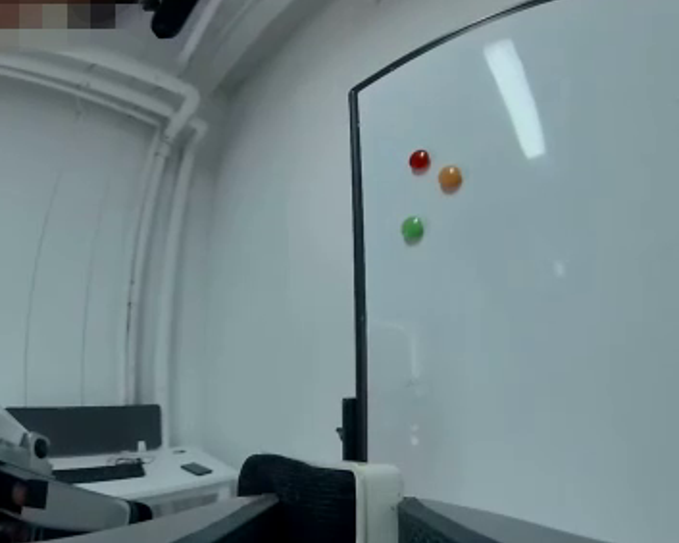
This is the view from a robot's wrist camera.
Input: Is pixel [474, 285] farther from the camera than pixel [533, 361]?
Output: yes
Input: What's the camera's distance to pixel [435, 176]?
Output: 0.390 m
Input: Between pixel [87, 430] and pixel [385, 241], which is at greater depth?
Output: pixel [87, 430]
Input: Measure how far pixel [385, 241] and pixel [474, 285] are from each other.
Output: 0.148 m
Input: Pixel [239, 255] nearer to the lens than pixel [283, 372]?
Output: no
